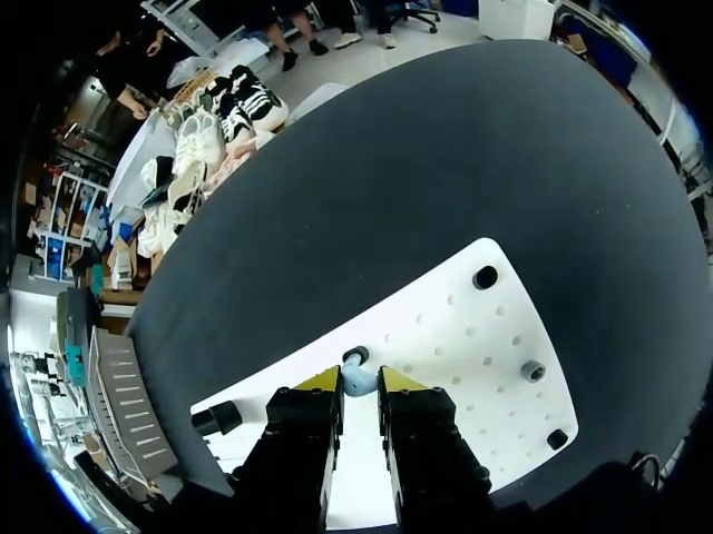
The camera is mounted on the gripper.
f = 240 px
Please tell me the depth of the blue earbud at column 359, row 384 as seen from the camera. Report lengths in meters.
0.089
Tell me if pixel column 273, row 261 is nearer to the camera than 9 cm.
No
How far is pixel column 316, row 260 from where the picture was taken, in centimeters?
15.0
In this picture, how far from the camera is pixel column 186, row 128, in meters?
0.493
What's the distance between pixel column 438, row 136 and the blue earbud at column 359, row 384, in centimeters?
16.3
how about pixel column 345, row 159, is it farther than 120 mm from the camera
Yes
